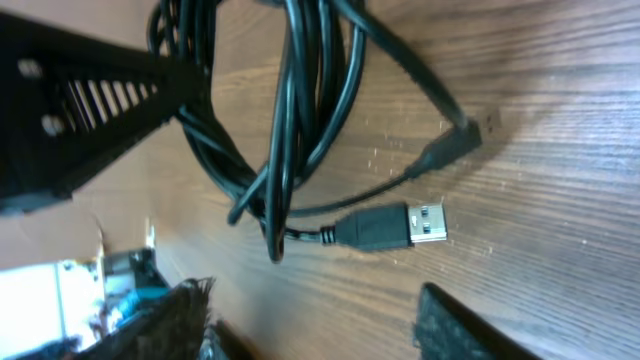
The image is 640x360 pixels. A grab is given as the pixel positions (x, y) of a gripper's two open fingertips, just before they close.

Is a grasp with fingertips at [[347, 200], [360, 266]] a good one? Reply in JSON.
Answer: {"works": true}

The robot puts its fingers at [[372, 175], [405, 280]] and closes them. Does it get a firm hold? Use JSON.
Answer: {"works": false, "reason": "blocked"}

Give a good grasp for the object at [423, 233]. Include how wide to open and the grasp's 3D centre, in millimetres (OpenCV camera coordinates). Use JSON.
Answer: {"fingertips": [[348, 208], [358, 257]], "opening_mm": 38, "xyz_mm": [28, 43, 254]}

